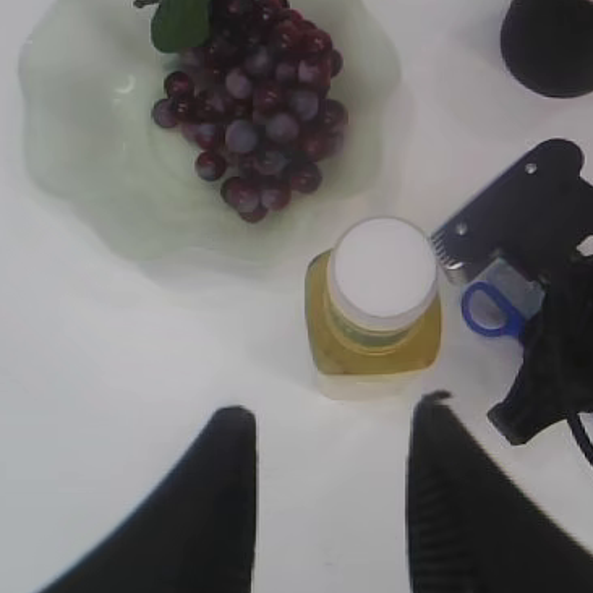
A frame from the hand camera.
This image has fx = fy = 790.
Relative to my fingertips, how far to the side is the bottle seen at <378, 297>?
0.7 inches to the right
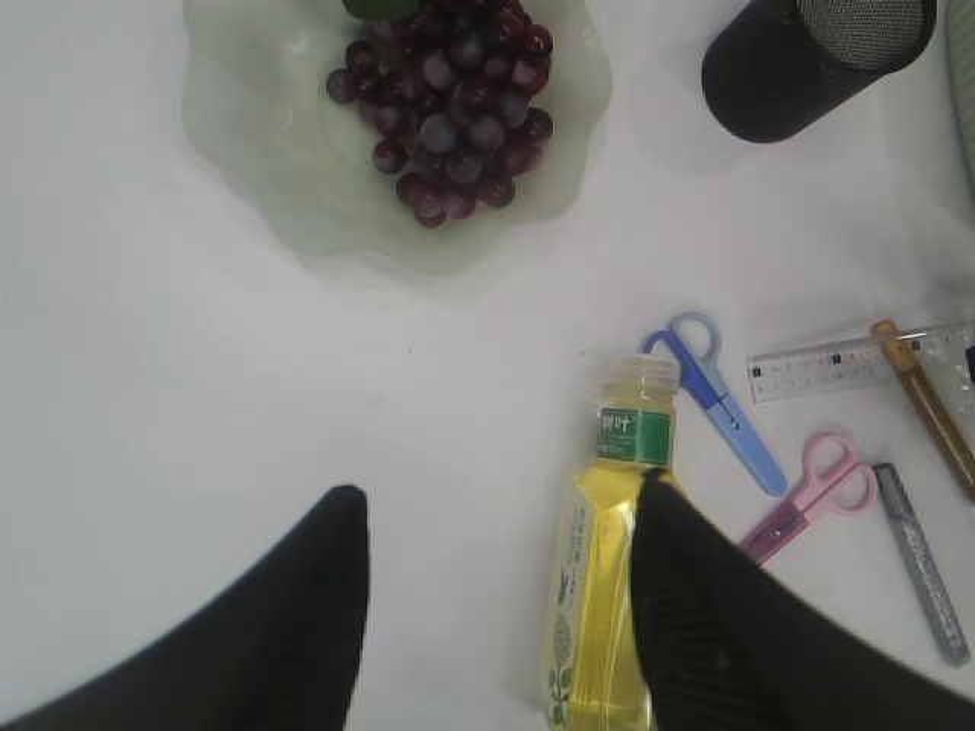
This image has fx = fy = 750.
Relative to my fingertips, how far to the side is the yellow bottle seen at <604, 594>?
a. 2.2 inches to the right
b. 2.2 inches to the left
a.
